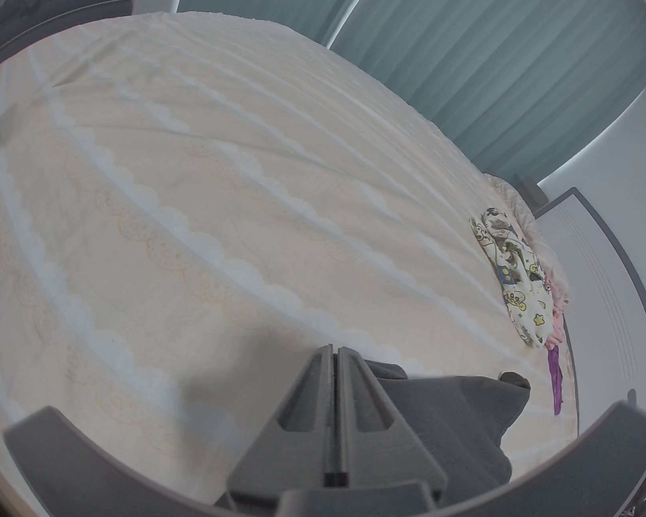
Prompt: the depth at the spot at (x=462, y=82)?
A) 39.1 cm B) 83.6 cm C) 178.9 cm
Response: B

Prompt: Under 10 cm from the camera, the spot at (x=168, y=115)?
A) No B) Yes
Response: A

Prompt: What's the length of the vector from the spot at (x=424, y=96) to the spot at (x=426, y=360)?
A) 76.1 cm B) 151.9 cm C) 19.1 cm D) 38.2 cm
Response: B

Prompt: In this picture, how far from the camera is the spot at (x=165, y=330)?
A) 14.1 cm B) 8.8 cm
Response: B

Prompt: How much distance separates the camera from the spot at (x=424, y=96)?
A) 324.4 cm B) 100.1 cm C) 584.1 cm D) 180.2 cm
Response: B

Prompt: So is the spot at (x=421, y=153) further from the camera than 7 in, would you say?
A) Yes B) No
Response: A

